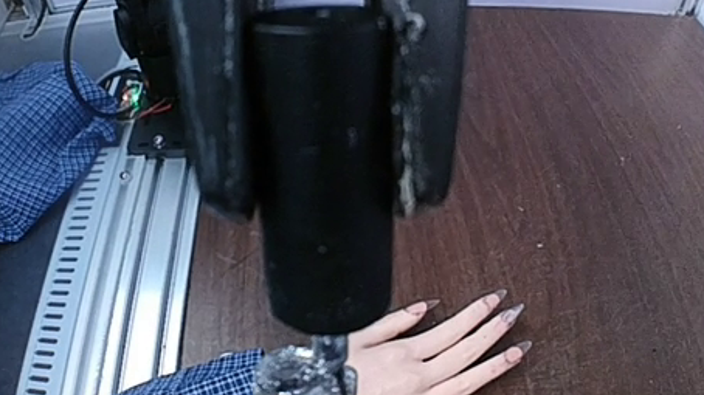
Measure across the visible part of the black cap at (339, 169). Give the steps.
True size ≈ 1.4 cm
Opposite edges: (256, 171), (392, 168)
Size in the image = √((392 − 256)² + (171 − 168)²) = 136 px
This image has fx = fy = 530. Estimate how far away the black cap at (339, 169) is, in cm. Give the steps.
Distance from the camera = focal length × true size ÷ size in the image = 530 × 1.4 ÷ 136 = 5.5 cm
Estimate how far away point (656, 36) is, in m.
0.589
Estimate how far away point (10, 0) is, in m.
0.713
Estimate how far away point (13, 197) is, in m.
0.424
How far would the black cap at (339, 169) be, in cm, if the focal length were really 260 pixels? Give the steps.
Distance from the camera = focal length × true size ÷ size in the image = 260 × 1.4 ÷ 136 = 2.7 cm
